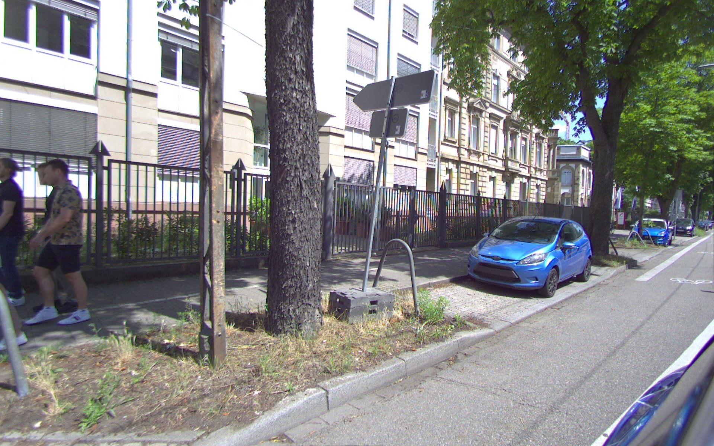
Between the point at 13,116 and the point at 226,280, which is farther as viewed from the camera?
the point at 13,116

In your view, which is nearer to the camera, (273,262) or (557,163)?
(273,262)

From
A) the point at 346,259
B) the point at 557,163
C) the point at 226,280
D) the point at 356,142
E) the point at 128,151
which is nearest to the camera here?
the point at 226,280

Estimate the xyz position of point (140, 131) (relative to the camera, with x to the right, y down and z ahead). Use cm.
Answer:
(-668, -265, 1166)

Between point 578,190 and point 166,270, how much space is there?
48.9 metres

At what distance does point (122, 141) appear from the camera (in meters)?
11.2

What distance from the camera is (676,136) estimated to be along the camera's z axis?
1872 centimetres

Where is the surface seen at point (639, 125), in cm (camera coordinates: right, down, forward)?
(1366, -426, 1755)

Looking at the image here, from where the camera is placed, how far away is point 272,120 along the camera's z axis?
3702mm

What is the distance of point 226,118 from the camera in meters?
3.00

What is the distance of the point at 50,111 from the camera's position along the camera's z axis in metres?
10.2

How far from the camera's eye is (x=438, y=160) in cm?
2324

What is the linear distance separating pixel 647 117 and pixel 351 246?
15177mm

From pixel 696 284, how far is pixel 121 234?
39.7 feet

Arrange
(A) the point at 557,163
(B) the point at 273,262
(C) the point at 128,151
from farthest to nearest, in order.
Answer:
(A) the point at 557,163 → (C) the point at 128,151 → (B) the point at 273,262

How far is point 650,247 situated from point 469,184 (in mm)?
10765

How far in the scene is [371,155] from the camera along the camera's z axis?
62.2 ft

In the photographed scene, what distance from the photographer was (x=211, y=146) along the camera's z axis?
3.00m

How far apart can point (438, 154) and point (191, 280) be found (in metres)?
19.1

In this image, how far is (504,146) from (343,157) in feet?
58.0

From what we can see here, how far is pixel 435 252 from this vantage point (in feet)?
37.9

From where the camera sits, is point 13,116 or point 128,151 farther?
point 128,151

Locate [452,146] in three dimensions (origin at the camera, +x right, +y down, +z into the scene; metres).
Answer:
(6.58, -4.61, 24.35)
